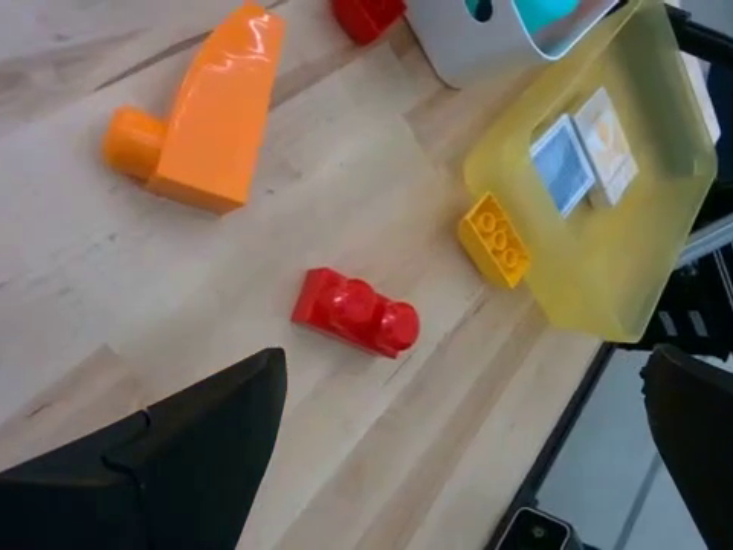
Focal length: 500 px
In this photo, the way the orange wedge must go, left or right, to reach the red block near (358, 310) is right.
The vertical direction in the picture that takes the orange wedge to the red block near (358, 310) is down.
